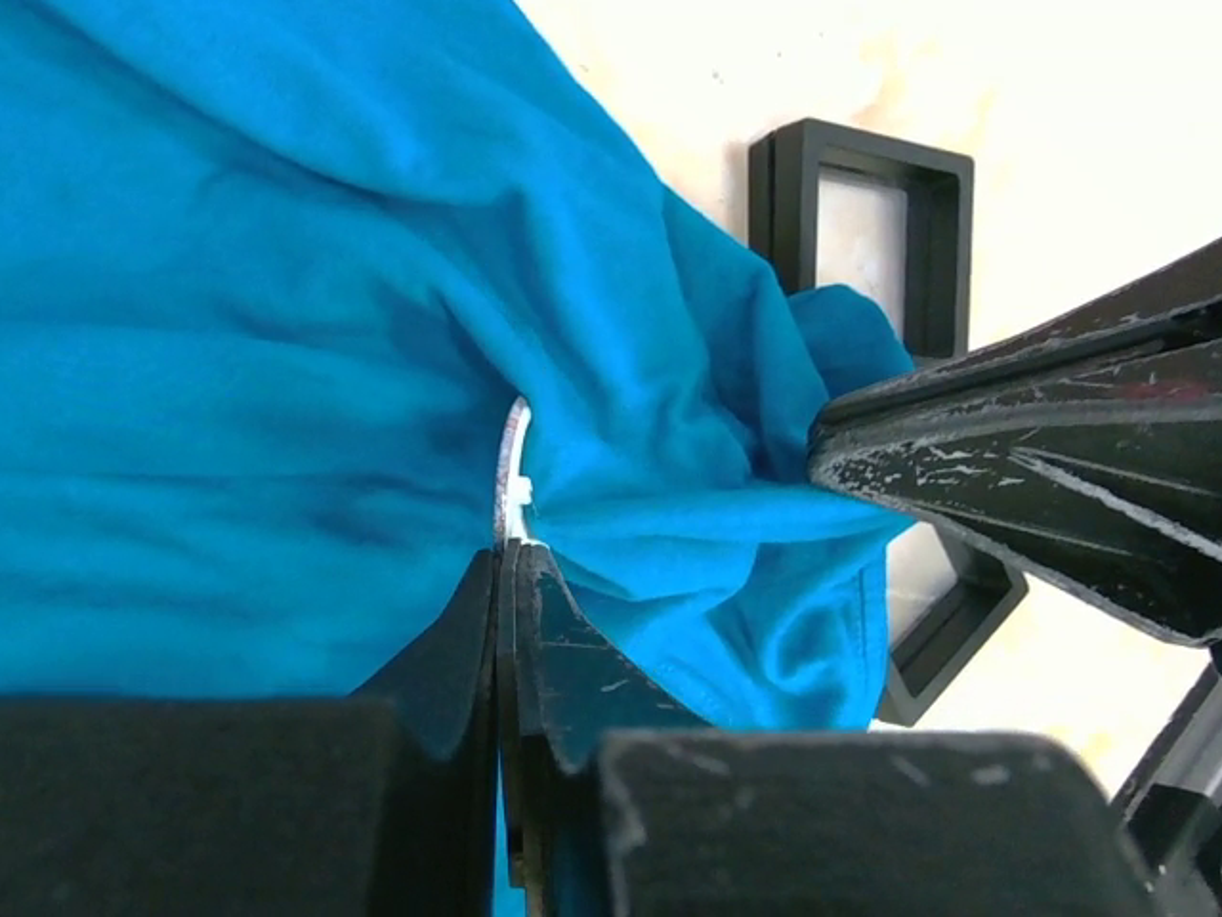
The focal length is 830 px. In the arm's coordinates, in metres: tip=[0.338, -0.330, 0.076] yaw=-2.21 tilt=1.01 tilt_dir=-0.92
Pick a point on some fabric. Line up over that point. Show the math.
Fabric: at (153, 266)
Spot straight below the gripper: (426, 555)
Error right in the image ≈ -0.063 m
Error up in the image ≈ 0.063 m
Image right, in the arm's axes = (cos(yaw), sin(yaw)) = (cos(-2.21), sin(-2.21)) = (-0.597, -0.803)
Image up, in the arm's axes = (-sin(yaw), cos(yaw)) = (0.803, -0.597)
Move = error right * image right + error up * image up = -0.063 * (-0.597, -0.803) + 0.063 * (0.803, -0.597) = (0.088, 0.013) m
Target = tip + move = (0.338, -0.330) + (0.088, 0.013) = (0.426, -0.317) m
Distance to move = sqrt(0.088^2 + 0.013^2) = 0.089 m
Already lined up (within 0.02 m)? 0.089 >= 0.02, so no
